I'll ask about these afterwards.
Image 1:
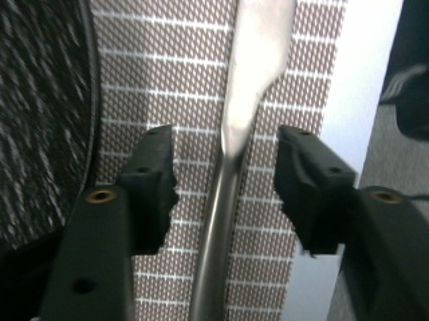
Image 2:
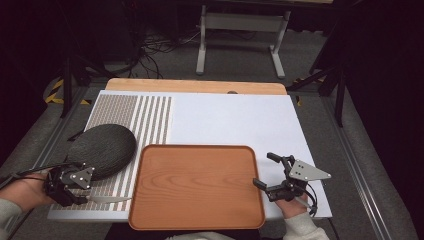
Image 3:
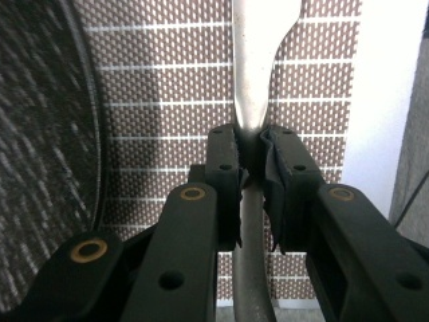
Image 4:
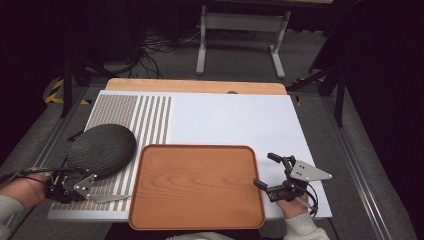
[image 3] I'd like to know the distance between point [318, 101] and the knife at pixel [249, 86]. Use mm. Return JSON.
{"result_mm": 29}
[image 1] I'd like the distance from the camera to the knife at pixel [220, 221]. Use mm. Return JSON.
{"result_mm": 116}
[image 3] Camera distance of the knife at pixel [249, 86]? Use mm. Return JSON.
{"result_mm": 92}
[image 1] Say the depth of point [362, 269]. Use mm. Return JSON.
{"result_mm": 66}
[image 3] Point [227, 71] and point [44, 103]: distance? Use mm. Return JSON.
{"result_mm": 61}
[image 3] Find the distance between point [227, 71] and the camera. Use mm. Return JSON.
{"result_mm": 99}
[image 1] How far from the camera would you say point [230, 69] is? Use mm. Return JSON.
{"result_mm": 106}
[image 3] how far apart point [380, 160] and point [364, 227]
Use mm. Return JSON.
{"result_mm": 56}
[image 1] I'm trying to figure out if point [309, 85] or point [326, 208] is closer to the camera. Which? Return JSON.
{"result": "point [326, 208]"}
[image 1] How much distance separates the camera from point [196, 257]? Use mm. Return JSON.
{"result_mm": 127}
